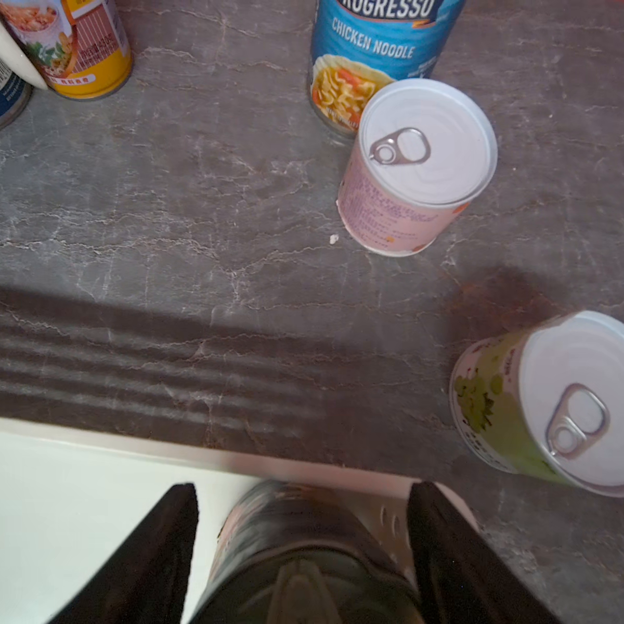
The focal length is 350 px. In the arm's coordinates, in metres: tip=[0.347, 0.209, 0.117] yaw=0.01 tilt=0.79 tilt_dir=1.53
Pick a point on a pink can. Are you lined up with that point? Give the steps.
Pink can: at (424, 157)
Going straight down, the gripper lands at: (289, 467)
Error right in the picture ≈ 0.067 m
Error up in the picture ≈ 0.147 m
Picture right, in the arm's axes = (cos(yaw), sin(yaw)) = (cos(0.01), sin(0.01)) = (1.000, 0.010)
Picture up, in the arm's axes = (-sin(yaw), cos(yaw)) = (-0.010, 1.000)
Move = error right × picture right + error up × picture up = 0.067 × (1.000, 0.010) + 0.147 × (-0.010, 1.000) = (0.066, 0.148) m
Goal = tip + move = (0.347, 0.209) + (0.066, 0.148) = (0.413, 0.357) m
Distance to move = √(0.066² + 0.148²) = 0.162 m
Lined up (within 0.02 m)? 0.162 ≥ 0.02, so no
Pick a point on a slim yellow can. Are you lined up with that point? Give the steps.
Slim yellow can: at (70, 33)
Going straight down, the gripper lands at: (289, 467)
Error right in the picture ≈ -0.138 m
Error up in the picture ≈ 0.228 m
Picture right, in the arm's axes = (cos(yaw), sin(yaw)) = (cos(0.01), sin(0.01)) = (1.000, 0.010)
Picture up, in the arm's axes = (-sin(yaw), cos(yaw)) = (-0.010, 1.000)
Move = error right × picture right + error up × picture up = -0.138 × (1.000, 0.010) + 0.228 × (-0.010, 1.000) = (-0.140, 0.227) m
Goal = tip + move = (0.347, 0.209) + (-0.140, 0.227) = (0.207, 0.436) m
Distance to move = √((-0.140)² + 0.227²) = 0.267 m
Lined up (within 0.02 m)? 0.267 ≥ 0.02, so no
